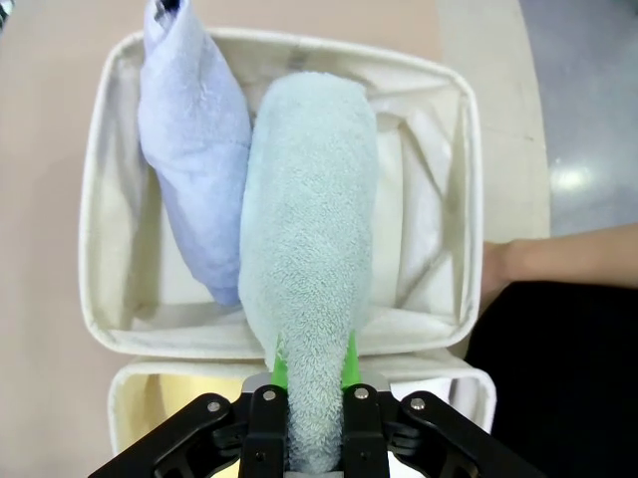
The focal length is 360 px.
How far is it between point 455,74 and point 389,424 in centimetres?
26.2

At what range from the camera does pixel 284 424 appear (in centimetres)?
8.9

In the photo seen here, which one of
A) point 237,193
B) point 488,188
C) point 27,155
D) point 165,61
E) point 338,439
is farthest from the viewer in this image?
point 488,188

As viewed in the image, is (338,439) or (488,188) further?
(488,188)

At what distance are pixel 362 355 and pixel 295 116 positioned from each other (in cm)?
16.3

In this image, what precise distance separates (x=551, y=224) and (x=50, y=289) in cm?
178.8

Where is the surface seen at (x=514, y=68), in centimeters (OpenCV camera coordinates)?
(93.3, -86.0, 140.9)

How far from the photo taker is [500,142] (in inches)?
54.24

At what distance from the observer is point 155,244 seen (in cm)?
31.8

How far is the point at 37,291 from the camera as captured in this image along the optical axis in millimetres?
302

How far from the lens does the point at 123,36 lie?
31.8cm

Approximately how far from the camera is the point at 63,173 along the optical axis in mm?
308

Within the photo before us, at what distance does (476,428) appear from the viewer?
84 mm

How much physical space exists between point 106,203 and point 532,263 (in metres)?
0.43

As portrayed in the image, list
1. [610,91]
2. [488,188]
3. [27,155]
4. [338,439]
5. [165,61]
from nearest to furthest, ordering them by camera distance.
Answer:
[338,439] → [165,61] → [27,155] → [488,188] → [610,91]

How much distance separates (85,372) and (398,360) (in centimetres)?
31.5

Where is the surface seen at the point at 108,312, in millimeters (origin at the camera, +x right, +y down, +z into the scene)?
(-141, 43, 211)

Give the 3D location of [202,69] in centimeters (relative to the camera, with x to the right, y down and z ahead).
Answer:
(-6.8, -10.4, 18.6)

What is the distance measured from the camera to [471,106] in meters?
0.26

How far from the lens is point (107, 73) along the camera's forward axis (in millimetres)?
192

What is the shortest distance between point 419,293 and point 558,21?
2.29m

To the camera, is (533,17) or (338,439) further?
(533,17)

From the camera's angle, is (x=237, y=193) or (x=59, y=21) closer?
(x=237, y=193)
